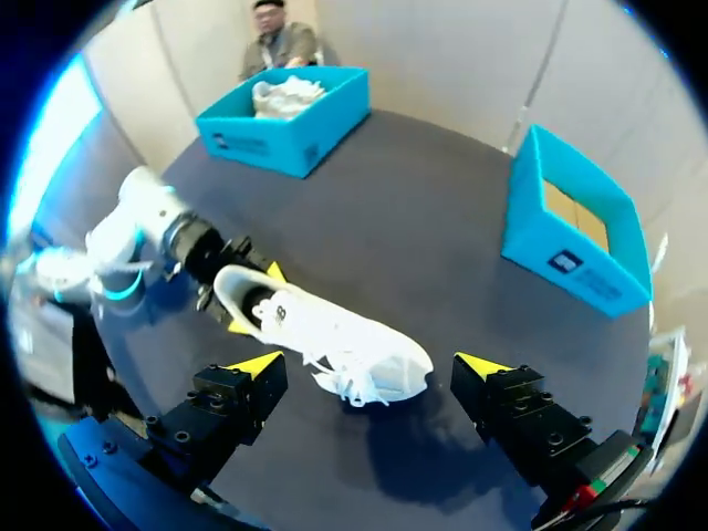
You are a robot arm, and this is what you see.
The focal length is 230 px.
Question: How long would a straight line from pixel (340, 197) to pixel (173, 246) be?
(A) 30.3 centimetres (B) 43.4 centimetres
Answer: (A)

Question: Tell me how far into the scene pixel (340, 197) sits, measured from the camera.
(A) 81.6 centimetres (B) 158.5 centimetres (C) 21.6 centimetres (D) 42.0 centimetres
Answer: (D)

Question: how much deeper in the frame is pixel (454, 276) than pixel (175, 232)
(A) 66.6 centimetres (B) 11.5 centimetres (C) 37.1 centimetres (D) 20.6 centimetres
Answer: (B)

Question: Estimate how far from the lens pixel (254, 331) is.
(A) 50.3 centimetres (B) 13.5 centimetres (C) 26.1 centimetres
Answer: (C)

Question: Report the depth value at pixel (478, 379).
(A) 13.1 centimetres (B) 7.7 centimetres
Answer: (B)

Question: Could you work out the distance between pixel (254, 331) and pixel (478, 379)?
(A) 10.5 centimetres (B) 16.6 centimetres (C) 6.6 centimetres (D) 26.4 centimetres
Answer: (D)

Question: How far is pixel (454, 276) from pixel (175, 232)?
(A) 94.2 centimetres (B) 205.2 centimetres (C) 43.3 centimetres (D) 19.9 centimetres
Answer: (C)

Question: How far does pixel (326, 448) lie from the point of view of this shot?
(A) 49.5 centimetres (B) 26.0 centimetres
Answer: (B)

